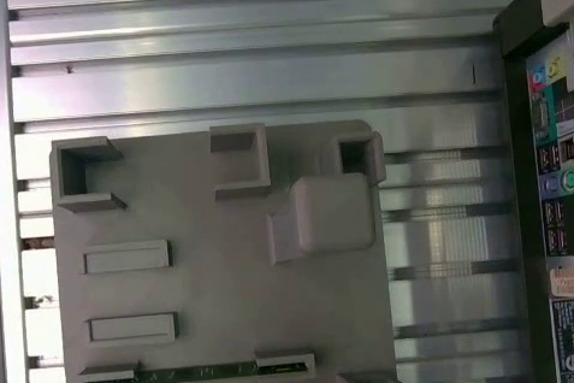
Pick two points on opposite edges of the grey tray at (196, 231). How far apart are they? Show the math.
Real size: about 21.7 cm
Opposite edges: (60, 300), (387, 276)
Size in the image = sqrt((387 - 60)^2 + (300 - 276)^2) = 328 px
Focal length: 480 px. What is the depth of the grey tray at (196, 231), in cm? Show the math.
Distance from the camera = focal length * real size / size in the image = 480 * 21.7 / 328 = 31.8 cm
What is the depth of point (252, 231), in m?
0.315
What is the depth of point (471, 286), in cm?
32.3
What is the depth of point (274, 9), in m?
0.330
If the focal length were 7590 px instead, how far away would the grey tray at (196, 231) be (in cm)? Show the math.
Distance from the camera = focal length * real size / size in the image = 7590 * 21.7 / 328 = 502.1 cm
